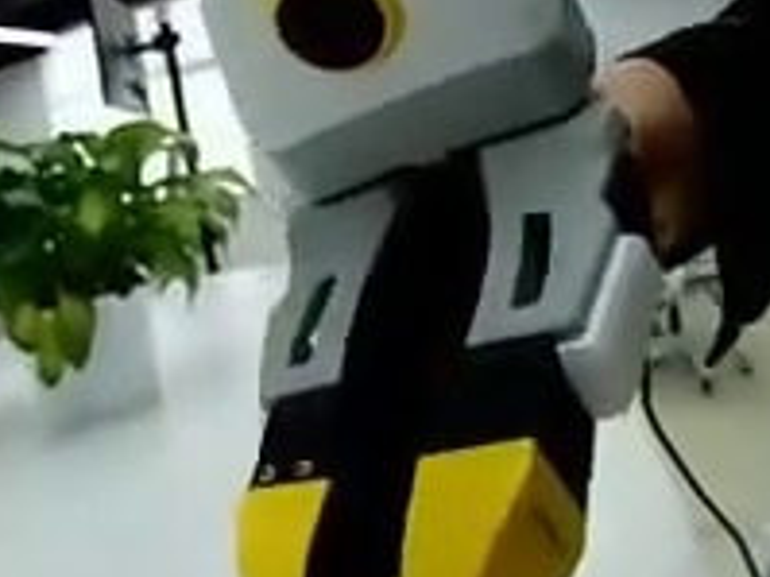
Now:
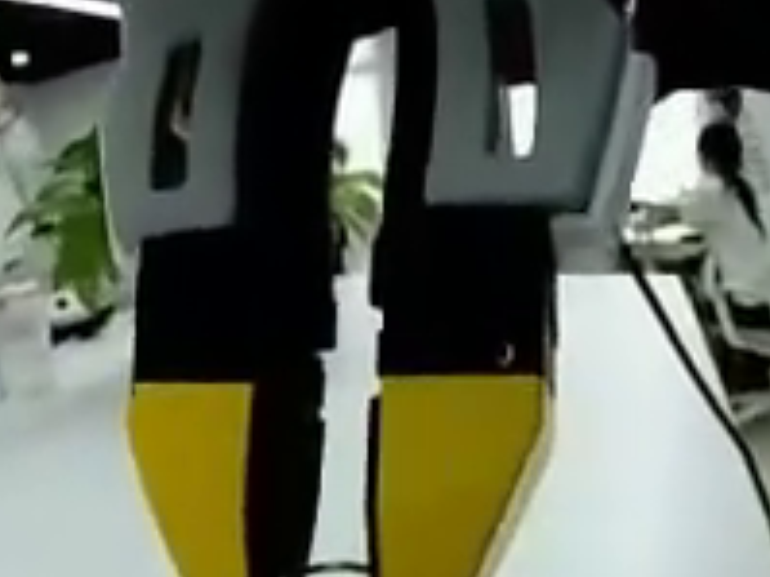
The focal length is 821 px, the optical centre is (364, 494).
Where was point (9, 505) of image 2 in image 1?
out of view
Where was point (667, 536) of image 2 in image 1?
hidden
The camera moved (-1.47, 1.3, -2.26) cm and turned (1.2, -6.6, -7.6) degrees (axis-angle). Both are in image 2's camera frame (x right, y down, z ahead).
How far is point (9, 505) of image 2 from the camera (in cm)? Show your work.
In image 1: out of view, so can't triangulate
Depth ≈ 61.2 cm
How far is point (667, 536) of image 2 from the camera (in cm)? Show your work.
In image 1: hidden, so can't triangulate
Depth ≈ 47.3 cm
